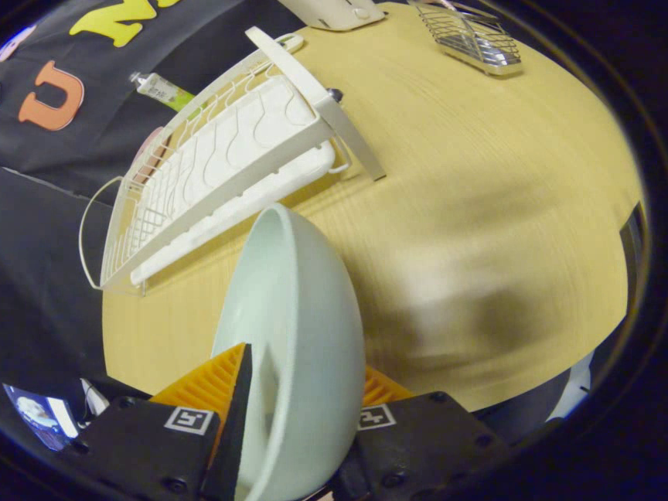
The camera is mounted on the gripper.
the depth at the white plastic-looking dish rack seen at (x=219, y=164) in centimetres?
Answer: 28.0
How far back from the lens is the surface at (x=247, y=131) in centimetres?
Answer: 27.9
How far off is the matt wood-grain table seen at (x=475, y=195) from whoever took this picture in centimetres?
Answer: 14.7
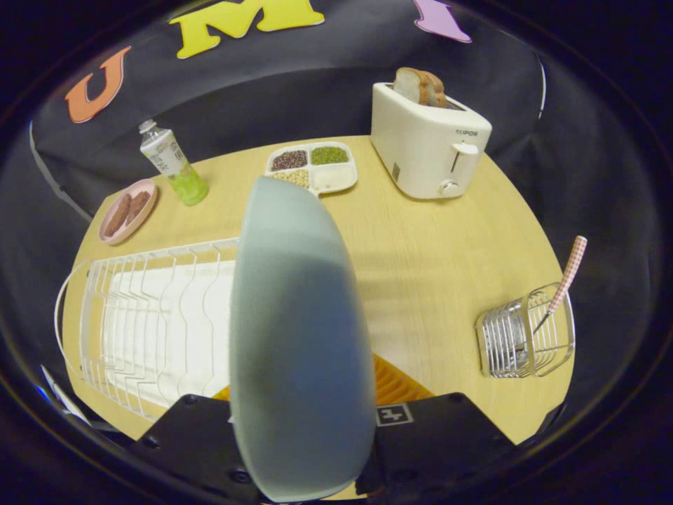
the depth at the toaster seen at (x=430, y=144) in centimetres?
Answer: 24.8
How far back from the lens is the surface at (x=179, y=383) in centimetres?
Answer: 19.1
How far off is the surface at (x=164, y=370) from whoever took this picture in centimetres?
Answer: 19.8
